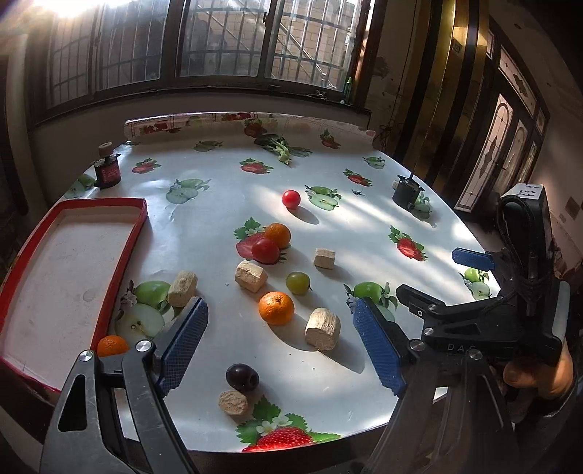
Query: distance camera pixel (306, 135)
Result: 0.717 meters or so.
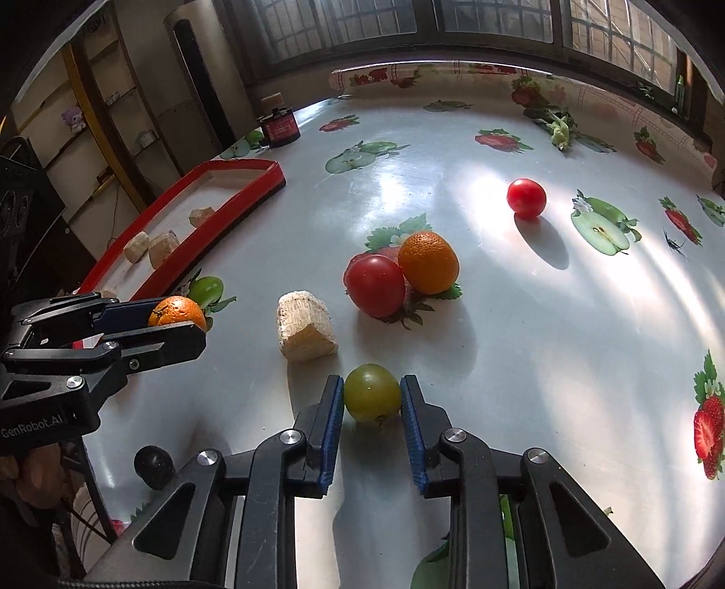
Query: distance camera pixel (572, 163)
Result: 0.231 meters or so.
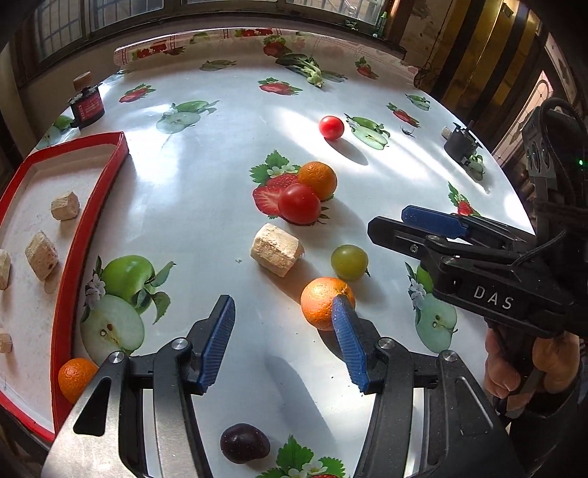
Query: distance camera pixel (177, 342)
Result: 0.076 meters or so.
